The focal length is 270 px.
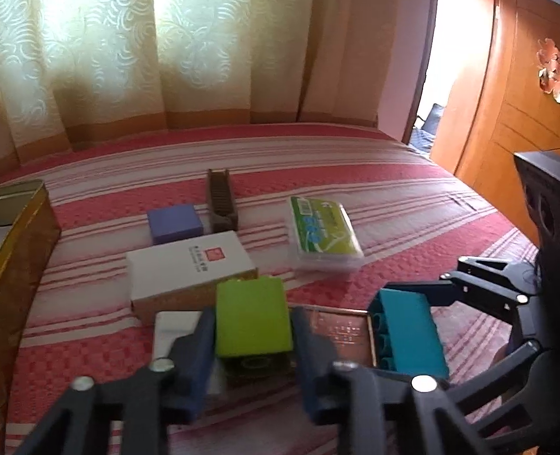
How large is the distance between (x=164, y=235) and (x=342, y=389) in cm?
15.8

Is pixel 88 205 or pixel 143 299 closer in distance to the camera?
pixel 143 299

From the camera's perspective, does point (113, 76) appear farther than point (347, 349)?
Yes

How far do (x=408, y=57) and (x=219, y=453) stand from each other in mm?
915

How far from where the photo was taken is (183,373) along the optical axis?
69 mm

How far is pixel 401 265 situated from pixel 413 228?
76mm

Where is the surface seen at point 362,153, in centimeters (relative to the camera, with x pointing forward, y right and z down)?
(45.0, 14.8, -13.2)

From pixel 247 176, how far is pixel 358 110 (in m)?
0.419

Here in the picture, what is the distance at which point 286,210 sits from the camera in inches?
10.35

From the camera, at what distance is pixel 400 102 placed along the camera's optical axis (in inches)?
28.00

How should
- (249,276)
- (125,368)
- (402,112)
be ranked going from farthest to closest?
(402,112)
(249,276)
(125,368)

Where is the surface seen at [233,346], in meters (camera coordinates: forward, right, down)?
(0.097, -0.018, 0.047)

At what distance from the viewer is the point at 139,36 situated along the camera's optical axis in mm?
261

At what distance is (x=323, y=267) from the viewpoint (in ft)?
0.622

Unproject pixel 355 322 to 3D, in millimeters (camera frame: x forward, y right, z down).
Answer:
(149, 46, 56)

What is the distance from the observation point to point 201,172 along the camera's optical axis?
302 mm

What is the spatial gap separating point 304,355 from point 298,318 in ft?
0.080

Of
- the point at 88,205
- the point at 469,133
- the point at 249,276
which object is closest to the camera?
the point at 249,276

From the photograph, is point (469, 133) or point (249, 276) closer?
point (249, 276)

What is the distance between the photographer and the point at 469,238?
29.5 cm

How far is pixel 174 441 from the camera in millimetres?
91

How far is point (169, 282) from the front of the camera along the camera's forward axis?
14.1 cm

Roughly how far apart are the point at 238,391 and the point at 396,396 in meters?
0.088
